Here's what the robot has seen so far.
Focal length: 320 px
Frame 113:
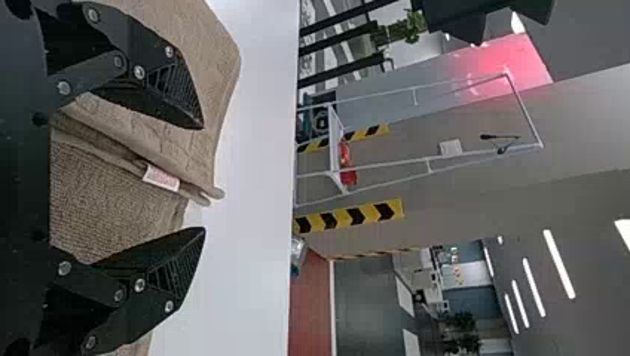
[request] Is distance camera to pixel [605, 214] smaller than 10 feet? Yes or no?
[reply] Yes.
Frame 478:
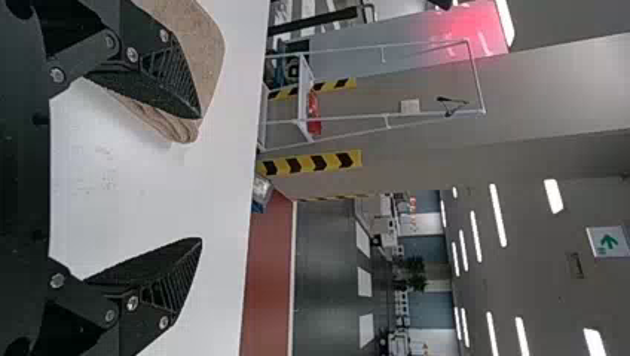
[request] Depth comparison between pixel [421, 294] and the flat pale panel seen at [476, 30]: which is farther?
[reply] Pixel [421, 294].
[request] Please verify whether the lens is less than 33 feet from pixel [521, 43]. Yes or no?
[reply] Yes.
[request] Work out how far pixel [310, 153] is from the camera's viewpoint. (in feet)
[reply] 7.7 feet.
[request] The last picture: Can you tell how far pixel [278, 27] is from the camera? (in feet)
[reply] 7.1 feet.
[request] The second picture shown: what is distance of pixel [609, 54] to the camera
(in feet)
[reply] 6.5 feet.
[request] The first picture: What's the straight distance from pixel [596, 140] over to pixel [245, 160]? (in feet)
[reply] 6.9 feet.
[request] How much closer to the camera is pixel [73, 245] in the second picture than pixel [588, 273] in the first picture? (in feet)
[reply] 12.9 feet.
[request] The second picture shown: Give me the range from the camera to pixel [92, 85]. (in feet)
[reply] 1.0 feet.
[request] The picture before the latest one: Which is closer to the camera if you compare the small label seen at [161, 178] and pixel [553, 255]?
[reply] The small label seen at [161, 178].
